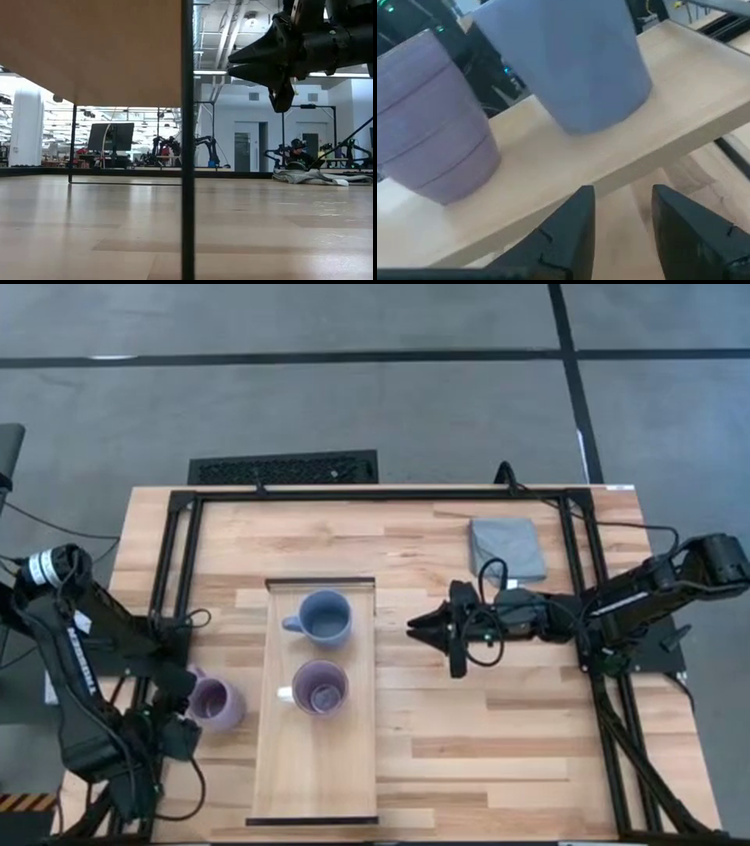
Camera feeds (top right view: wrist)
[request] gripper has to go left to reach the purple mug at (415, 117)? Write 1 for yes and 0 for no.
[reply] 1
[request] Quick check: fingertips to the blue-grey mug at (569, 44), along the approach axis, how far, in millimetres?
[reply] approx. 96 millimetres
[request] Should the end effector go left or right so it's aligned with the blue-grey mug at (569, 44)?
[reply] left
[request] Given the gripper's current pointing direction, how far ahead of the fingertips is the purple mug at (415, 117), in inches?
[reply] approx. 3.8 inches
